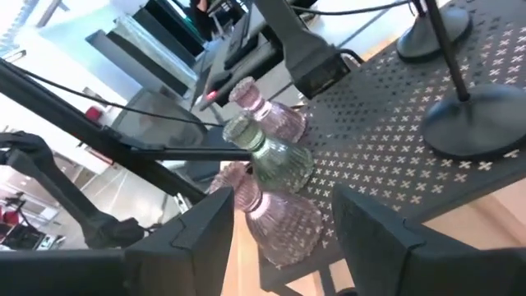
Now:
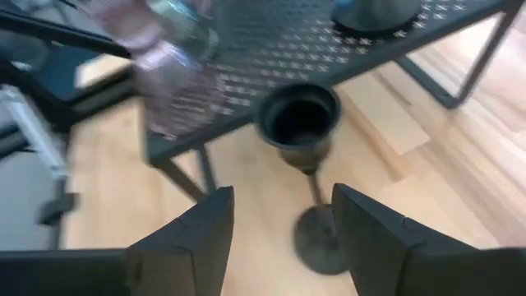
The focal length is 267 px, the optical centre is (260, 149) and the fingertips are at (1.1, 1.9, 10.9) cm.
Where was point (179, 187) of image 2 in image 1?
out of view
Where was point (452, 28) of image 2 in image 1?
out of view
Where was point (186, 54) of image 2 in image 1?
[280, 197]
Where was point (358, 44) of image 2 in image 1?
[456, 167]
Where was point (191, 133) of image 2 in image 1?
[297, 263]
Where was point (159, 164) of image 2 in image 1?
[274, 290]
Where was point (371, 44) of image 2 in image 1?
[469, 167]
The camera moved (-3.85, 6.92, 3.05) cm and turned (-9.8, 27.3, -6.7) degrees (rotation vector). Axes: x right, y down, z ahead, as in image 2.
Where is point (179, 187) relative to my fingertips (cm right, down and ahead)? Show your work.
Same point in image 1: out of view, so can't triangulate
Estimated depth: about 23.7 cm
Right of the camera = (x - centre x) * depth / focal length = (179 - 260) * 23.7 / 267 = -7.2 cm
Down from the camera = (y - centre y) * depth / focal length = (187 - 149) * 23.7 / 267 = 3.4 cm
From the fingertips = (right, down, depth) - fingertips = (-7.2, 3.4, 23.7) - (1.1, 1.9, 10.9) = (-8.3, 1.5, 12.8) cm
If I closed now, would that point be between the fingertips? no
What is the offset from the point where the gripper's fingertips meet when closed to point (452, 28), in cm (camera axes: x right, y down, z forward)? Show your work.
Same point in image 1: out of view, so can't triangulate
Estimated depth: about 19.5 cm
Right of the camera: about 14.3 cm
Down from the camera: about -9.0 cm
From the fingertips = (right, down, depth) - fingertips = (14.3, -9.0, 19.5) - (1.1, 1.9, 10.9) = (13.2, -10.9, 8.6) cm
If I closed now, would that point be between the fingertips? no
